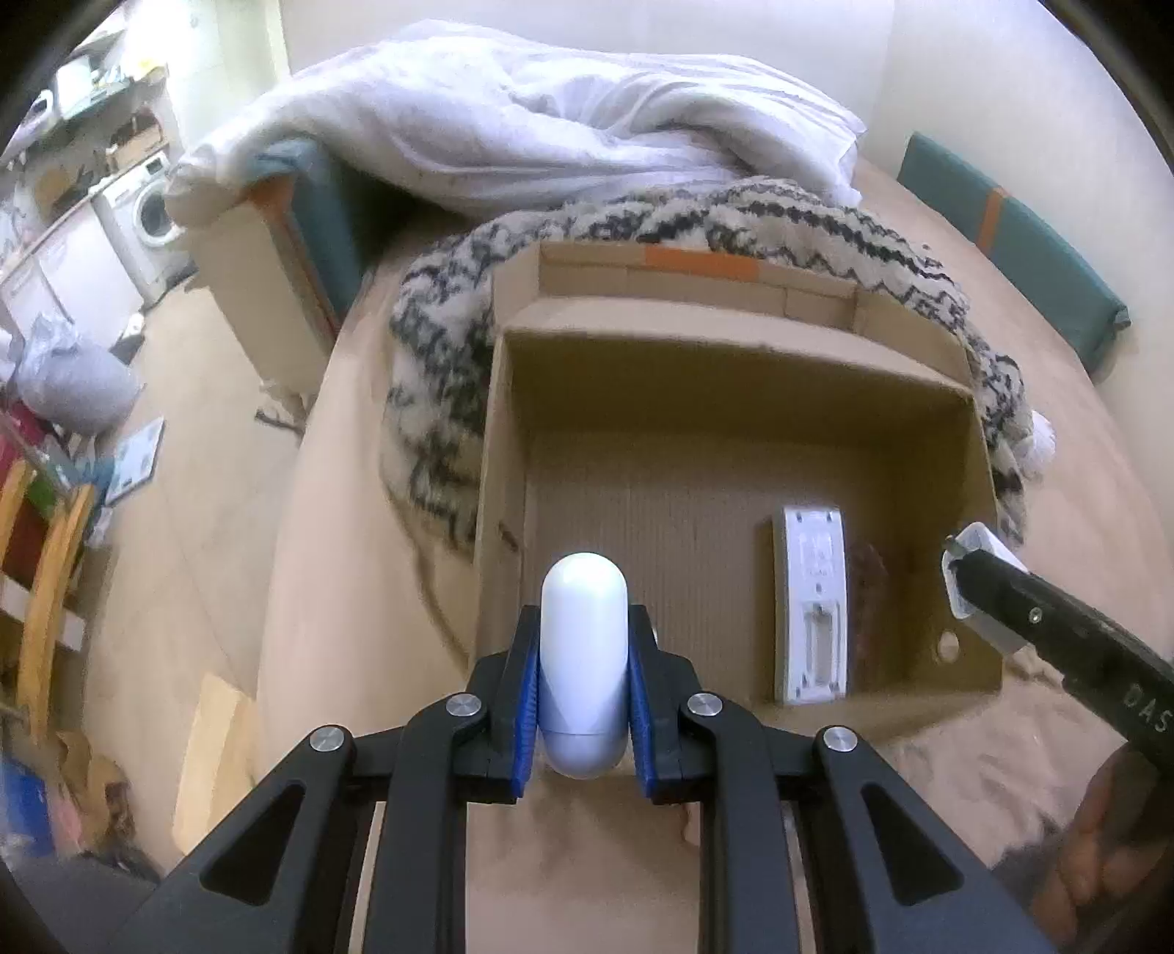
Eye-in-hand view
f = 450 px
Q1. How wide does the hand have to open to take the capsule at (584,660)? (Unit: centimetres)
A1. Approximately 2.0 cm

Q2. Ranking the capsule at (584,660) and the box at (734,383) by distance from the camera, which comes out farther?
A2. The box

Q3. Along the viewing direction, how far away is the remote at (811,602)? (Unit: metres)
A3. Approximately 0.249 m

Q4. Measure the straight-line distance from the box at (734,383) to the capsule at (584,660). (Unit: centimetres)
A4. Approximately 18.5 cm

